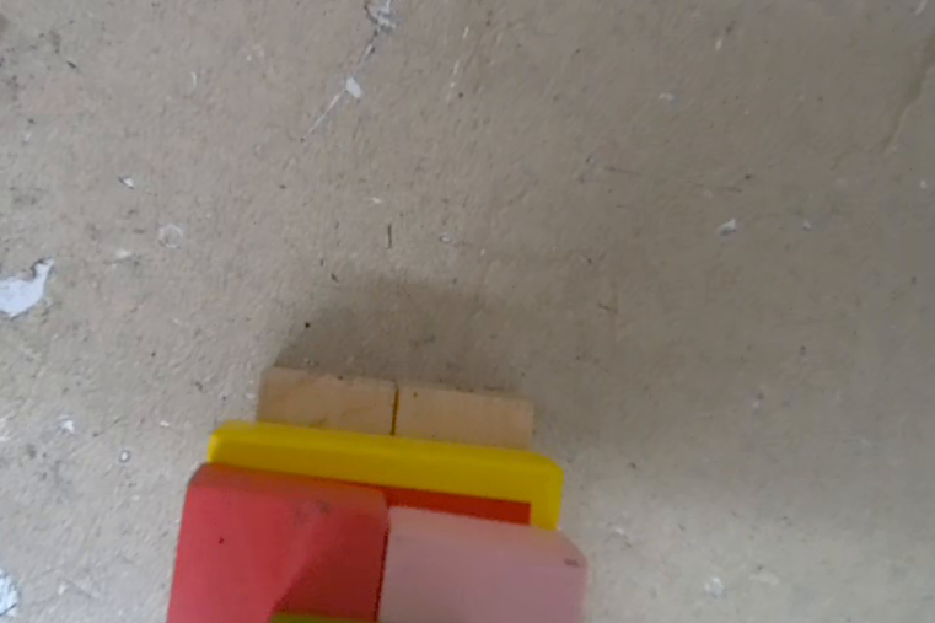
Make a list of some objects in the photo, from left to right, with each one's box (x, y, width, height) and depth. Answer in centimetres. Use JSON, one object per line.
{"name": "yellow block", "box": [209, 421, 354, 107], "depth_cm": 13.5}
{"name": "wooden block", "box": [257, 367, 140, 68], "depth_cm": 14.9}
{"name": "wooden block", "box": [393, 382, 141, 68], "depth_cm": 14.8}

